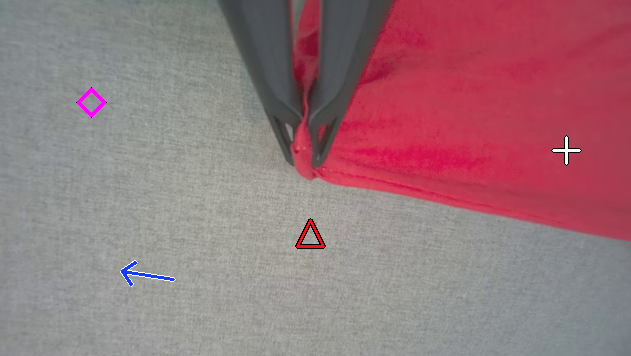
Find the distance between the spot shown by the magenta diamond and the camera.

12.2 cm

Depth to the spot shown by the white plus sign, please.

15.1 cm

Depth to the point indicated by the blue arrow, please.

14.1 cm

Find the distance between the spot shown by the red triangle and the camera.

15.0 cm

